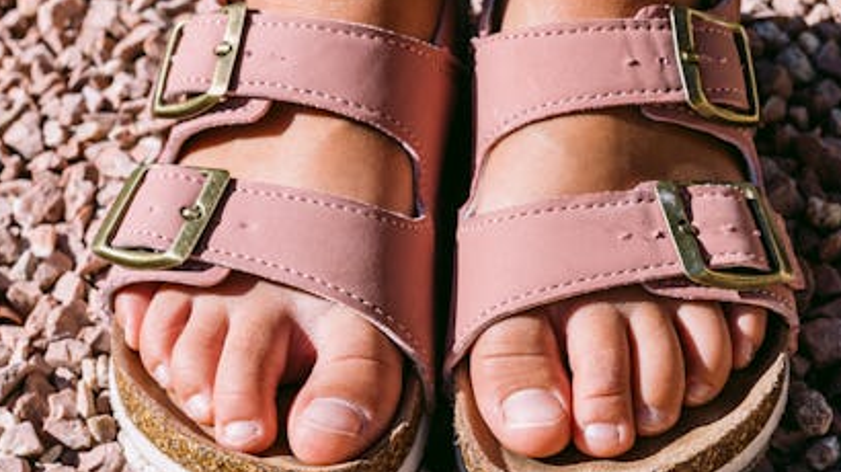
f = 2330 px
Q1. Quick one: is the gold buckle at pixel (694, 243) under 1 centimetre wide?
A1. No

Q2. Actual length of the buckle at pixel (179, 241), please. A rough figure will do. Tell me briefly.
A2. From one end to the other, the buckle at pixel (179, 241) is roughly 3 centimetres.

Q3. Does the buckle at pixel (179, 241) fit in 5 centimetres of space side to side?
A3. Yes

